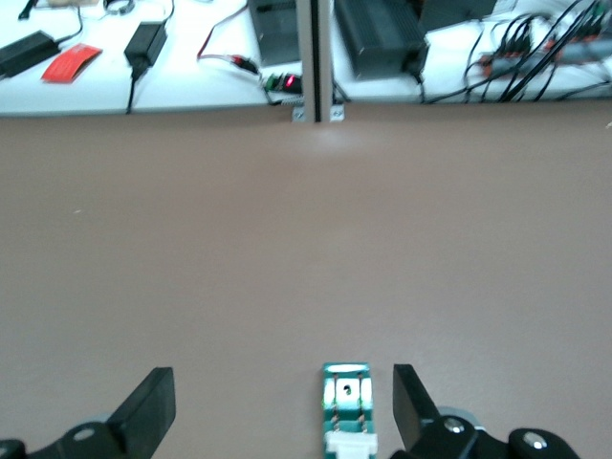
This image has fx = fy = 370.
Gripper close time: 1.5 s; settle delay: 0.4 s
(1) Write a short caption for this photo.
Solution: Open gripper above a brown surface near tangled electronics
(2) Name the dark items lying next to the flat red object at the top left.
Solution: Black power adapters
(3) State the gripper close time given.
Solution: The gripper close time is 1.5 s.
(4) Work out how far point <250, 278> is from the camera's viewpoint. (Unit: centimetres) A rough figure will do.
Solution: about 43 cm
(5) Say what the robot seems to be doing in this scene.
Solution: Lining up to grasp a small object
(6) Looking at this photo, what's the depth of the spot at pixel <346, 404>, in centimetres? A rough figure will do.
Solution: about 31 cm
